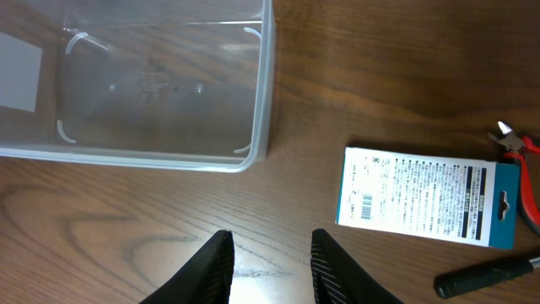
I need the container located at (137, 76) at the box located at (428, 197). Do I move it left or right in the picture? Right.
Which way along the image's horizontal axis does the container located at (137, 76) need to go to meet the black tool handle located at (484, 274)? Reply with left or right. Right.
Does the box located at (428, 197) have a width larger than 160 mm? No.
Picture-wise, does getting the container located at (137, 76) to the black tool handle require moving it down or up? Down.
